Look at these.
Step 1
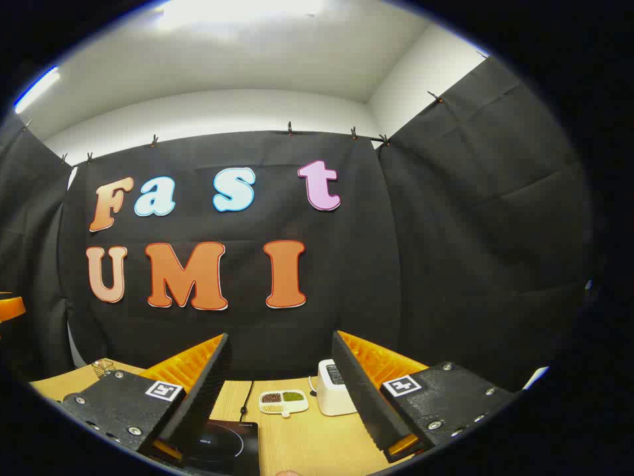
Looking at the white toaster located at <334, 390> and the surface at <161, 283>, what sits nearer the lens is the white toaster located at <334, 390>.
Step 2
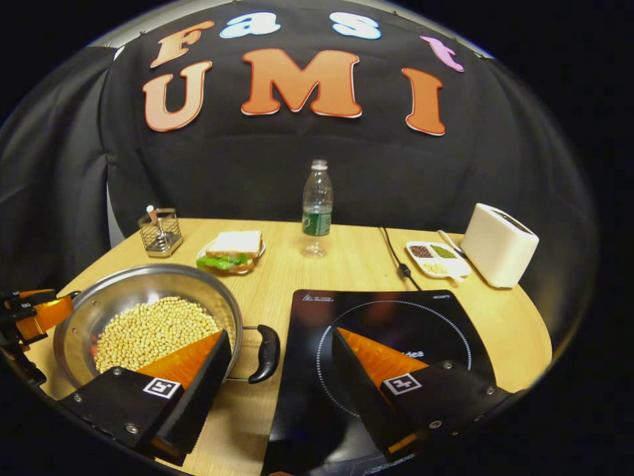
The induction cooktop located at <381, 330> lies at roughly twenty-five centimetres from the camera.
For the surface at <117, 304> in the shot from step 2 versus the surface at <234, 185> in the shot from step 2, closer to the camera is the surface at <117, 304> in the shot from step 2.
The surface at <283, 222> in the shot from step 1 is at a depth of eighty-six centimetres.
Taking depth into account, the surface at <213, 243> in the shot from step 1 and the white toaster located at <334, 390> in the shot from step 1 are seventy-one centimetres apart.
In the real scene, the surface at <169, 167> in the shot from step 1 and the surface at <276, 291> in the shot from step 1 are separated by eighty-two centimetres, point to point.
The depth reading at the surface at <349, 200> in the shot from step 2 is sixty-four centimetres.
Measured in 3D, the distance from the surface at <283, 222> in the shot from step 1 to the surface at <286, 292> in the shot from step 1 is thirty-two centimetres.
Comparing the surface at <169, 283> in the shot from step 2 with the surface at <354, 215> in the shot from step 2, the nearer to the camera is the surface at <169, 283> in the shot from step 2.
